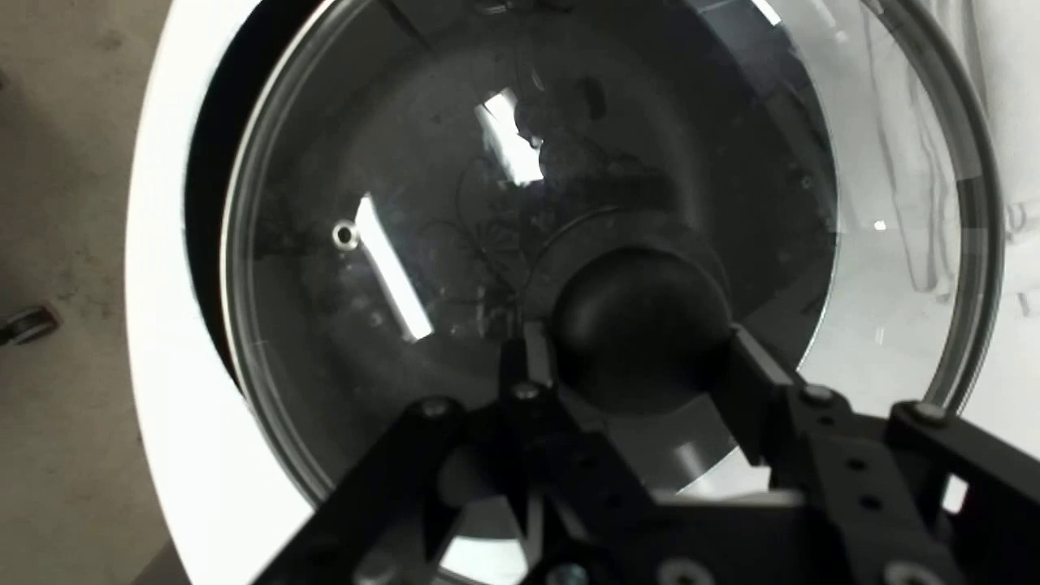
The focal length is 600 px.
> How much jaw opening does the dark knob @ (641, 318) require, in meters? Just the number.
0.042
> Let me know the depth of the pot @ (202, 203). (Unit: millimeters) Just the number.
199
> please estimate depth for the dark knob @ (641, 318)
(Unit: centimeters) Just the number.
15.2
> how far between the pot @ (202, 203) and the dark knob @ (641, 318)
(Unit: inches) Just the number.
5.9
